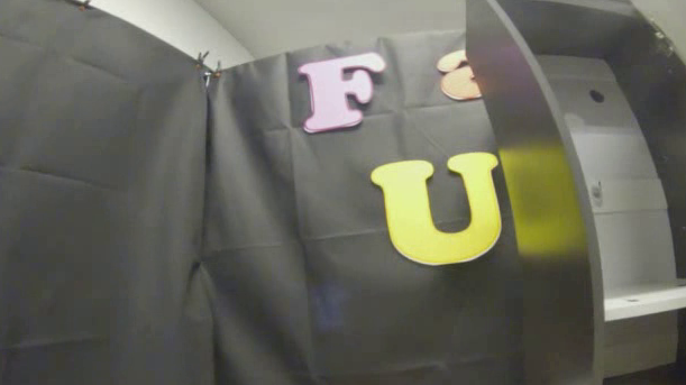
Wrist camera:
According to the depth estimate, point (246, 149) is one hundred nine centimetres from the camera.
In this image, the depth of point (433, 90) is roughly one hundred five centimetres.
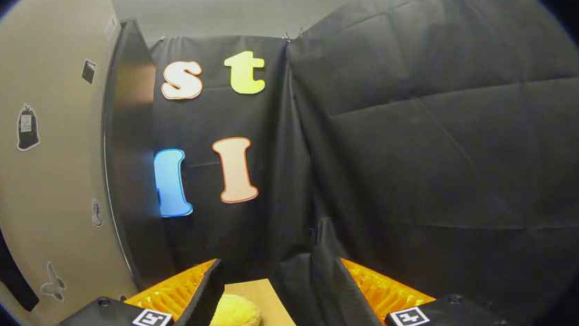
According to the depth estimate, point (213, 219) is eighty-two centimetres from the camera.
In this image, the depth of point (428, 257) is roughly forty-five centimetres.
